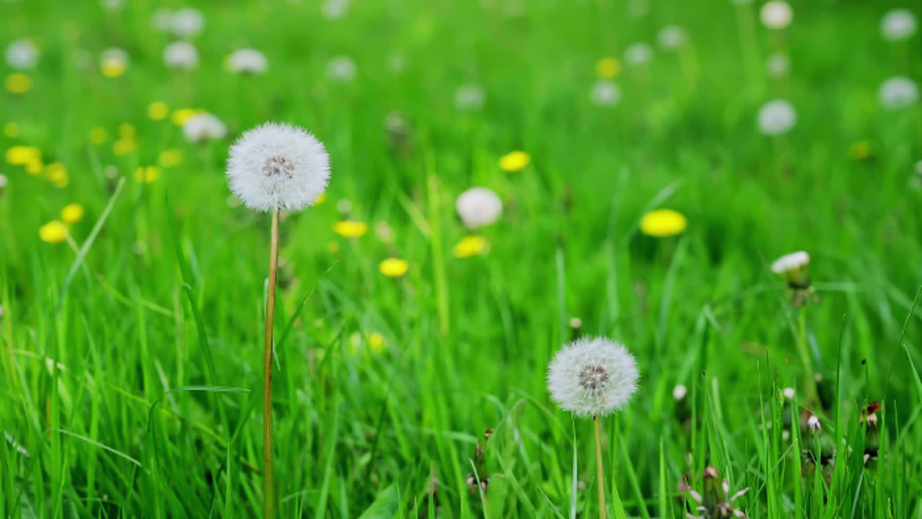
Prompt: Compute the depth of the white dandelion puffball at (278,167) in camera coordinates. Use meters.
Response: 0.504 m

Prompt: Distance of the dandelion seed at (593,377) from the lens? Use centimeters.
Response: 51.9 cm

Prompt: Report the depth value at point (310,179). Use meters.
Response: 0.507 m

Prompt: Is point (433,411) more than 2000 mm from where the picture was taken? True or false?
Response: false

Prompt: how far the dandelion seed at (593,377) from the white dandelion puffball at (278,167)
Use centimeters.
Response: 17.8 cm

